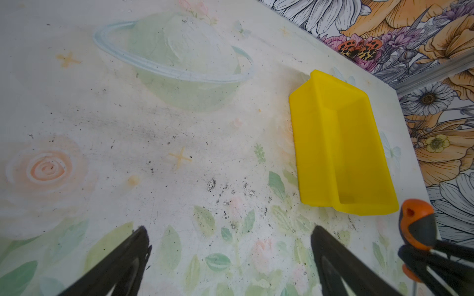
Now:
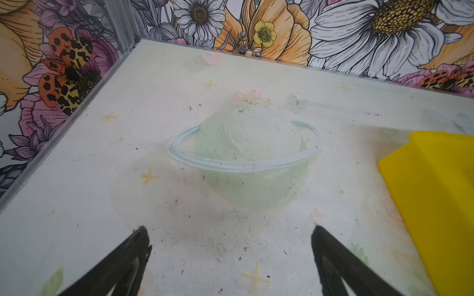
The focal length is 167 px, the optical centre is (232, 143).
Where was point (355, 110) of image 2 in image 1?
[286, 53]
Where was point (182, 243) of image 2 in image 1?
[112, 125]
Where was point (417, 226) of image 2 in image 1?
[298, 136]
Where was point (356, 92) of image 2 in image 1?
[292, 38]
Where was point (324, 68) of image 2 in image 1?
[273, 8]
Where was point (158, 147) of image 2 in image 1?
[80, 31]
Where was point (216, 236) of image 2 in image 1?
[147, 125]
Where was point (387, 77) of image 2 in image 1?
[318, 35]
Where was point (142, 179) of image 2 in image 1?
[59, 60]
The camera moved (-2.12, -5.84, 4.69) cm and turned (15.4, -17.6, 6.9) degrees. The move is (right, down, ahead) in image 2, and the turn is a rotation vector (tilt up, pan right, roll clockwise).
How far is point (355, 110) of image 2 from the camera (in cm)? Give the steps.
Match in image 1: (286, 53)
Lens distortion: small, but non-square pixels can throw off triangulation
Depth by eye ≈ 37.0 cm
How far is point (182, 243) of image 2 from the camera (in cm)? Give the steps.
Match in image 1: (112, 125)
Lens distortion: small, but non-square pixels can throw off triangulation
Depth by eye ≈ 20.6 cm
